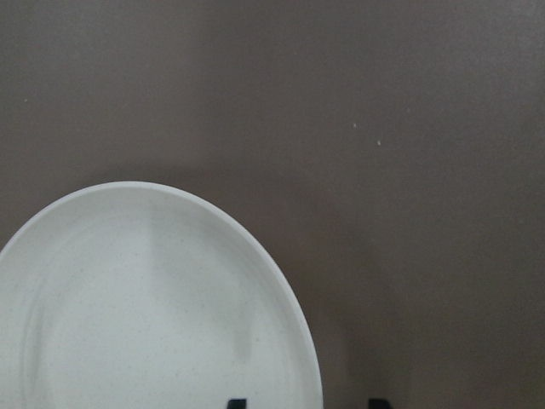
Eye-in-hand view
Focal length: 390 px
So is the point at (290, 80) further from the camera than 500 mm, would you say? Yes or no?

No.

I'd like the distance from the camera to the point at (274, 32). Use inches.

8.2 in.

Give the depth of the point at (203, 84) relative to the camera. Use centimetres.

21.8 cm.

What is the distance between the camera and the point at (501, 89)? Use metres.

0.176 m.

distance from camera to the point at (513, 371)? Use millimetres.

165 mm.

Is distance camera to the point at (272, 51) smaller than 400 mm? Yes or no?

Yes.

